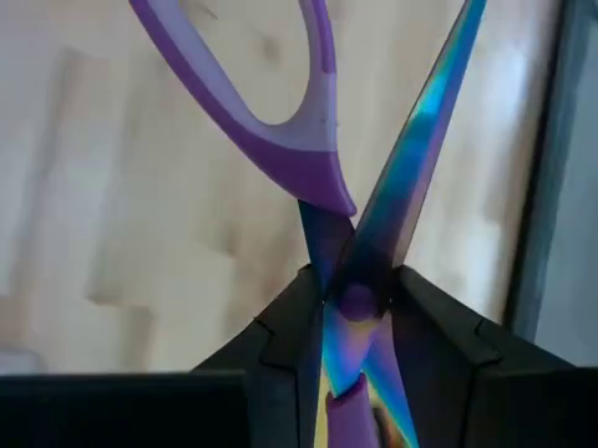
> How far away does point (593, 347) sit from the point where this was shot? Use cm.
43.2 centimetres
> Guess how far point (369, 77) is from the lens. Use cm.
32.9 centimetres
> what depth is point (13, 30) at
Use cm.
24.8 centimetres
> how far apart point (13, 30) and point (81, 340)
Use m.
0.191 metres
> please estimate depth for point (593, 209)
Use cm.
41.7 centimetres
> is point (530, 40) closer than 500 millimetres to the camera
yes
